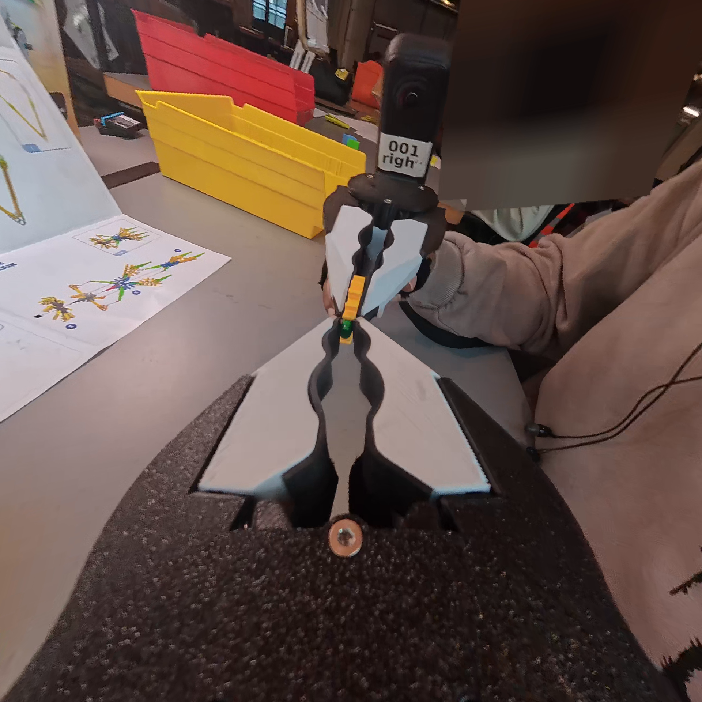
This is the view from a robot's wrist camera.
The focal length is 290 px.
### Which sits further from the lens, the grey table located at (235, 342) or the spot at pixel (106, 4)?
spot at pixel (106, 4)

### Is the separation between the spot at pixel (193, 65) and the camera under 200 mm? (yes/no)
no

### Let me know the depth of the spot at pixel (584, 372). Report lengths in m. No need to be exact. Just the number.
0.28

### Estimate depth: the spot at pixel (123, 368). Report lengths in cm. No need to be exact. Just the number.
23

